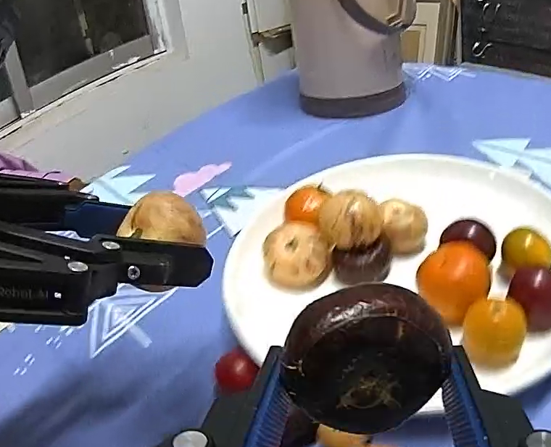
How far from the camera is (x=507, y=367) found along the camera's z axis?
0.707 feet

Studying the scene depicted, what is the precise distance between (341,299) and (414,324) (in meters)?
0.019

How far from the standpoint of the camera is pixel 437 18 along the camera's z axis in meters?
1.286

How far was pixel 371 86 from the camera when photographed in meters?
0.571

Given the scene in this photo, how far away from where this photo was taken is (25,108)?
4.017ft

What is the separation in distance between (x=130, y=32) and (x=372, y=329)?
1.641m

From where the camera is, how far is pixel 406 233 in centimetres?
30.7

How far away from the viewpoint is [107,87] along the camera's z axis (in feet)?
4.428

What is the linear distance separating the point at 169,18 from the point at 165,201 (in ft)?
4.880

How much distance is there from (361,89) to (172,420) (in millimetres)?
474

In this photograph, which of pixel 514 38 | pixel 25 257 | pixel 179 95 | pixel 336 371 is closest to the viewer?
pixel 336 371

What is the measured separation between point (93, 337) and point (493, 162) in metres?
0.416

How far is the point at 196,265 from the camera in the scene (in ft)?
0.609

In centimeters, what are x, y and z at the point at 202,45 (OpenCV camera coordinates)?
(-28.6, -64.3, 152.3)

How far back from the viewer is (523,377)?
183 mm

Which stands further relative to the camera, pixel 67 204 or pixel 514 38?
pixel 514 38

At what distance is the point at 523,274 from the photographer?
228mm

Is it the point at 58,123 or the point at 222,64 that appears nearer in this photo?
the point at 58,123

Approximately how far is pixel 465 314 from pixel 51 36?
5.052 feet

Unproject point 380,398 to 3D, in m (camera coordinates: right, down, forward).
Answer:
(0.025, 0.043, 0.102)

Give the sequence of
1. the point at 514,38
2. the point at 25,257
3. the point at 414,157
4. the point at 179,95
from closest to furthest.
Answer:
1. the point at 25,257
2. the point at 414,157
3. the point at 514,38
4. the point at 179,95

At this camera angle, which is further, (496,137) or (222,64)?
(222,64)

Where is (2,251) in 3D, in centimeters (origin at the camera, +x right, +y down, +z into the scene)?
(-8.8, 0.7, 12.3)
